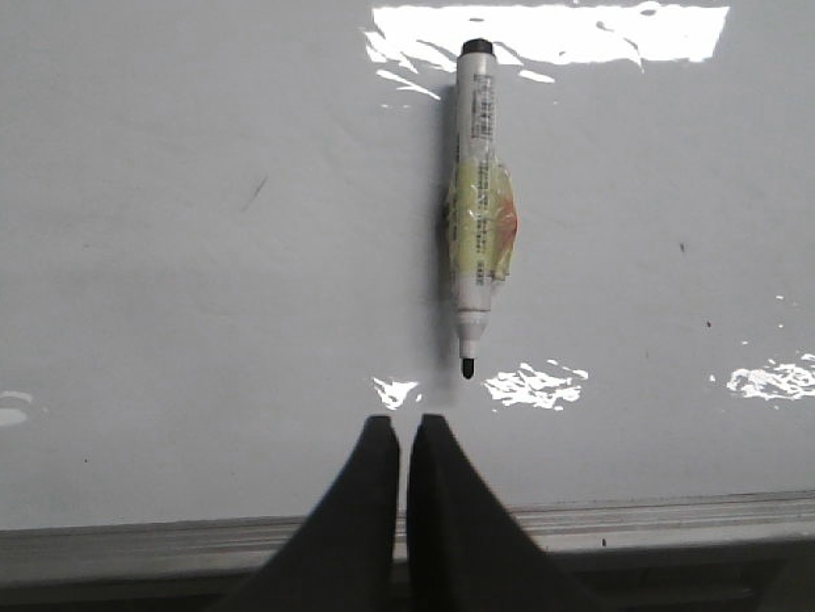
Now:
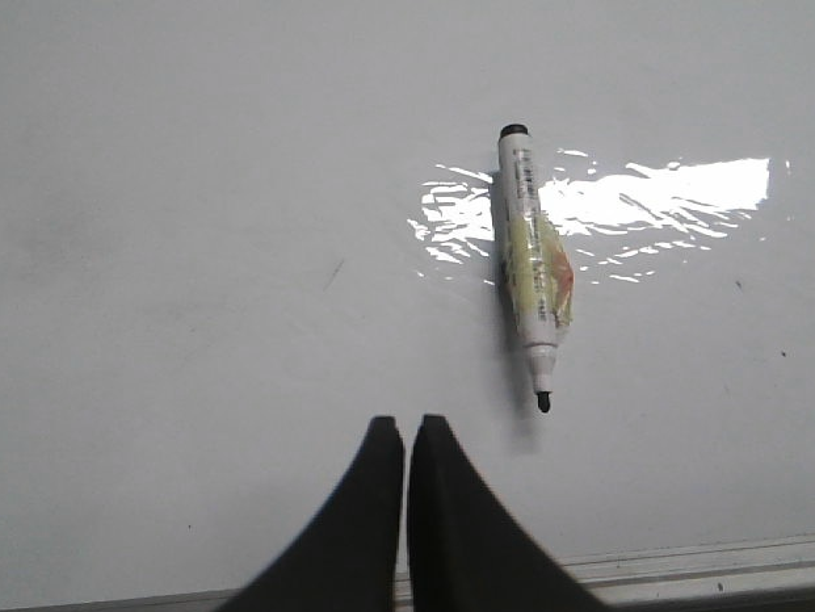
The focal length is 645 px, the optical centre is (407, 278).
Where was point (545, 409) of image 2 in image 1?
[468, 375]
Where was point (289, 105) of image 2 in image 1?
out of view
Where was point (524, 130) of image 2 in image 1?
[489, 49]
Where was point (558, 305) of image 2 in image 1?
[497, 262]
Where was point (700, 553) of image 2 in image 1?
[591, 508]
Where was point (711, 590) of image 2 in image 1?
[596, 545]
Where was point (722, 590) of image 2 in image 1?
[605, 545]
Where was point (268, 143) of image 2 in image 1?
[179, 13]
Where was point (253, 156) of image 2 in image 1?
[160, 29]
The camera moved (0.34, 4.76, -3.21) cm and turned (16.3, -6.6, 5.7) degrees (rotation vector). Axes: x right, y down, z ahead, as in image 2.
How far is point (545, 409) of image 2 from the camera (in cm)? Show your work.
Same point in image 1: (468, 375)
Lens distortion: small
Corrected for the turn = (468, 375) rotated by (-16.3, 6.6, -5.7) degrees = (574, 569)
Shift in y = 569 - 409 = 160 px
Pixels from centre = 569 - 278 = 291 px
Depth = (focal length * move down - pixels from centre * move ahead) / shift = (645 * 4.76 - 291 * (-3.21)) / 160 = (3070.2 - (-934.11)) / 160 = 4004.31 / 160 = 25.0 cm
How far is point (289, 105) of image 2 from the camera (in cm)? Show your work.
Same point in image 1: out of view, so can't triangulate
Depth: about 33.1 cm
